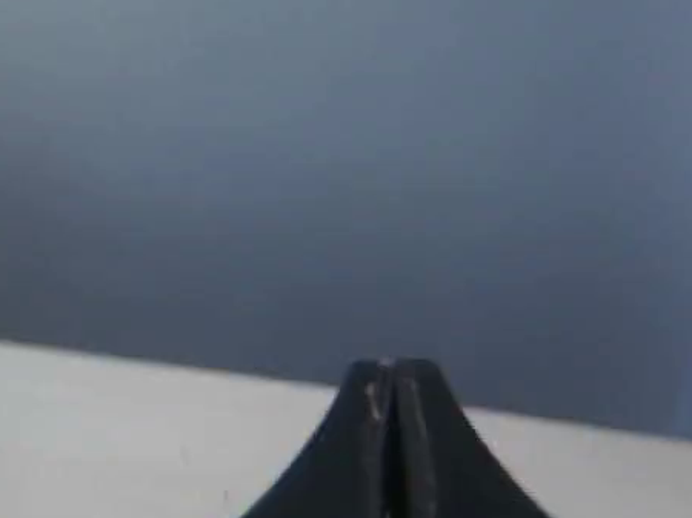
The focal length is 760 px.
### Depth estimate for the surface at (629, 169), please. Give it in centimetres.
approximately 83.1 centimetres

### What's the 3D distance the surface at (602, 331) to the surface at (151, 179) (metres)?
approximately 0.549 metres

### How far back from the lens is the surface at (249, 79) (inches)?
approximately 32.1 inches

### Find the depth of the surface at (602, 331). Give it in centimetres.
approximately 89.3 centimetres

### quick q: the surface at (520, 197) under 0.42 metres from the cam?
no

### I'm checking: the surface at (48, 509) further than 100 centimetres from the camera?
no

